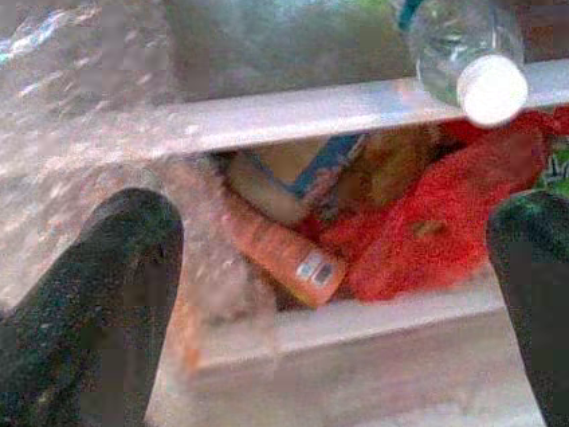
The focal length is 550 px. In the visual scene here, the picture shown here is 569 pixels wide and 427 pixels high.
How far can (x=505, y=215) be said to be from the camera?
0.096 metres

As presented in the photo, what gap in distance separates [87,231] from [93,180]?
0.246 feet

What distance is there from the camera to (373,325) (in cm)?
43.9

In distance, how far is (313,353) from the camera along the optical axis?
0.442 meters

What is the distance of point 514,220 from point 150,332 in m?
0.064

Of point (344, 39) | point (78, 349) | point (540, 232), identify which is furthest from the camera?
point (344, 39)

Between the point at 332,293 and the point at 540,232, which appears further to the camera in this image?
the point at 332,293

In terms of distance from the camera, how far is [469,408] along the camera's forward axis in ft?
2.038

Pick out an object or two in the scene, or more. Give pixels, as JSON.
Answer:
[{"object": "water bottle", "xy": [456, 38]}]

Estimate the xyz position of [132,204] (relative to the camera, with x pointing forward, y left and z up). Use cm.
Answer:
(9.5, 2.6, 0.2)

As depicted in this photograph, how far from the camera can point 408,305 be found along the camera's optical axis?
1.457 feet

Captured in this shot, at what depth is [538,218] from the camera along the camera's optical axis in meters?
0.088

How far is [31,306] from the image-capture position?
0.225ft

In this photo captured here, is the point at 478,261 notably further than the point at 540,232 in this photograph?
Yes

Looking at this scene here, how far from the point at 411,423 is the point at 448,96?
46.0 centimetres

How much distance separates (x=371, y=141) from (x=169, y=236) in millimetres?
346

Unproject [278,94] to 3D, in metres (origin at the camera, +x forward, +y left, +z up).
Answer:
(0.292, 0.003, 0.064)

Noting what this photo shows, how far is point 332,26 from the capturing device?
378 mm
